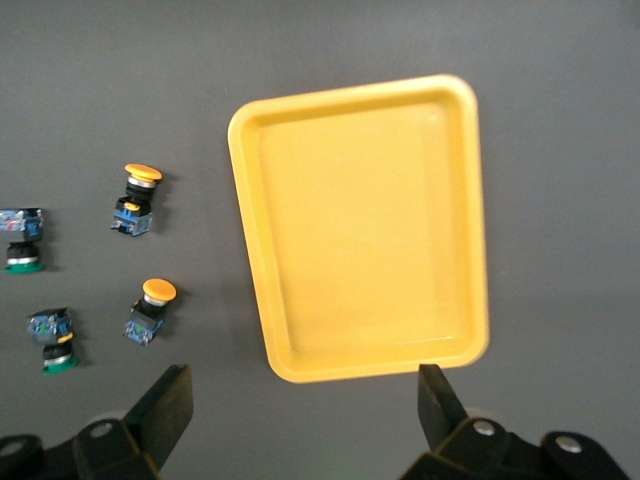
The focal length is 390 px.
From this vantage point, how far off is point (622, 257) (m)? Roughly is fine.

The depth is 0.46 meters.

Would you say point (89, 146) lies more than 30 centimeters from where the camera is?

Yes

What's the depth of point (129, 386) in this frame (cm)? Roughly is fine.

53 centimeters or so.

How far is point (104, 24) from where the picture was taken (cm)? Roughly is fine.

The depth is 43 centimeters.

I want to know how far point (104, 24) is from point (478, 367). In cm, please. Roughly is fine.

It's about 61 centimeters.

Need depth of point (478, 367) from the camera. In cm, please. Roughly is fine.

Depth: 50 centimeters.

